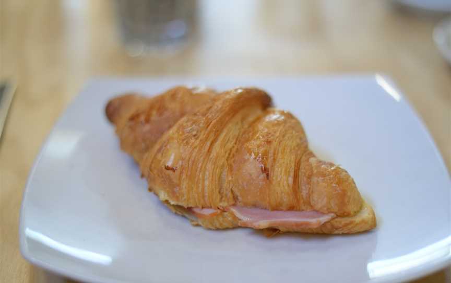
Prompt: Determine whether the croissant is wider than 15 cm.
Response: no

Prompt: I'd like the real length of the croissant, please. Answer in cm.
Response: 14.7 cm

Prompt: Looking at this photo, what's the depth of the slice of ham at pixel (x=269, y=216) in cm?
Response: 34.3 cm

